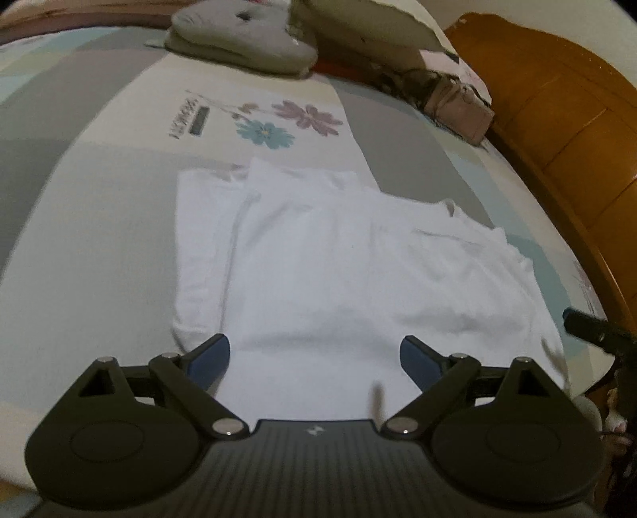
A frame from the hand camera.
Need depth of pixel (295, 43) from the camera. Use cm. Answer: 45.7
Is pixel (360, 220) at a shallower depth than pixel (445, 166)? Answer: yes
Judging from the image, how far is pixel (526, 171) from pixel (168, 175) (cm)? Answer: 102.7
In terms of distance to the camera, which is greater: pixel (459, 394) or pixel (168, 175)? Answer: pixel (168, 175)
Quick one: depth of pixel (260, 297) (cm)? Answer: 18.8
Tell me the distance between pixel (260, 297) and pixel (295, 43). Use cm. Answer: 53.2
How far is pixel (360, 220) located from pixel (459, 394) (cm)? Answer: 20.1
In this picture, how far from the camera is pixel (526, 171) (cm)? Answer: 77.2
